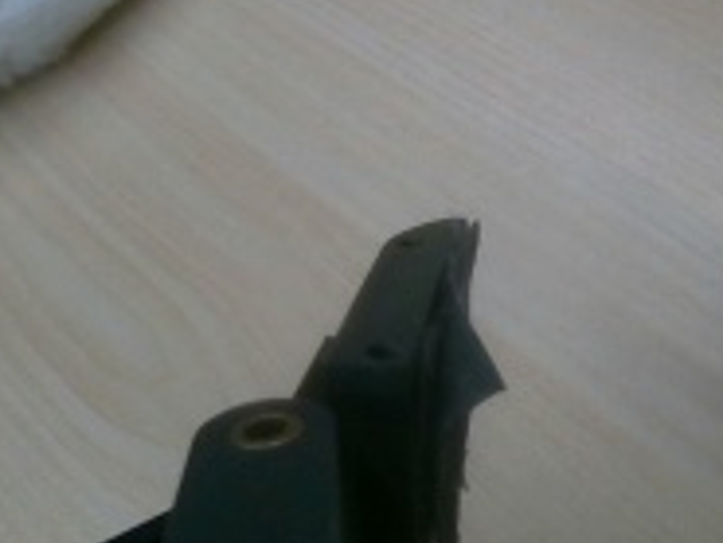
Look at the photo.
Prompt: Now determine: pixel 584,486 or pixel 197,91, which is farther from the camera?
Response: pixel 197,91

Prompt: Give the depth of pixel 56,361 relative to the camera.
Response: 19.2cm

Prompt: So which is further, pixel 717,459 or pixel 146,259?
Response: pixel 146,259

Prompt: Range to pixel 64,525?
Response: 18.0cm

